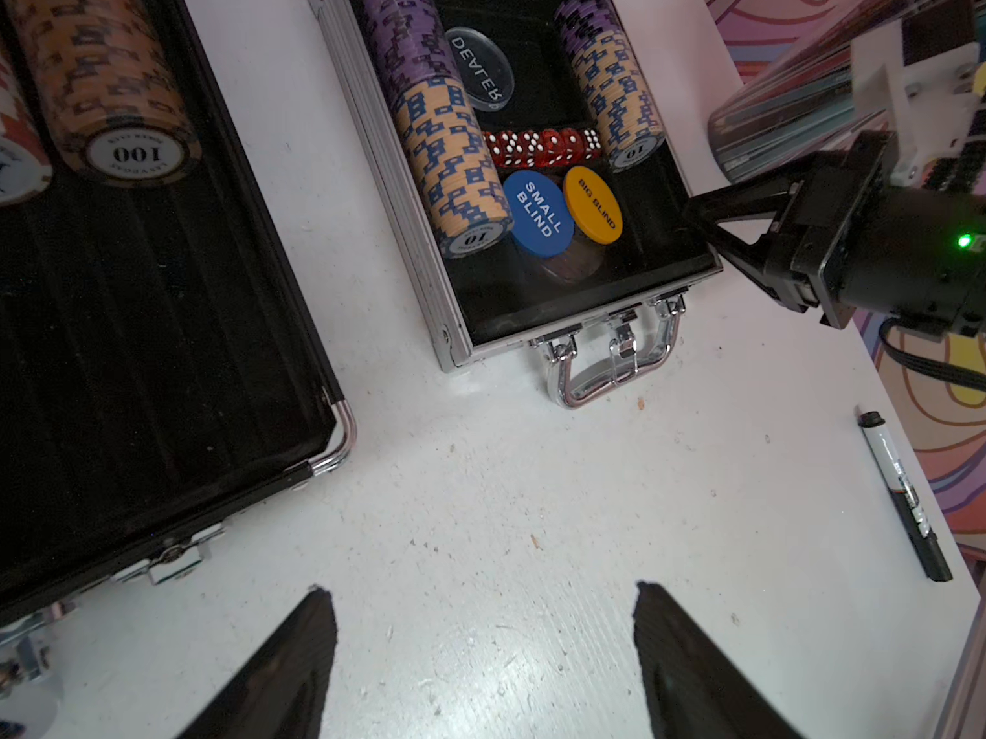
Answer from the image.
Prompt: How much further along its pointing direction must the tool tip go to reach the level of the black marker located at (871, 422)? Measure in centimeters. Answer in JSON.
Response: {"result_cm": 25.3}

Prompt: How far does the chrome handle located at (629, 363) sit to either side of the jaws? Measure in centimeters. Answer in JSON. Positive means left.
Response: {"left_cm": -9.0}

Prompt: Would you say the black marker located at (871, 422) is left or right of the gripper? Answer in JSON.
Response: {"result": "right"}

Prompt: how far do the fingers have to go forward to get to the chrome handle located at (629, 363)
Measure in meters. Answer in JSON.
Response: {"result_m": 0.169}

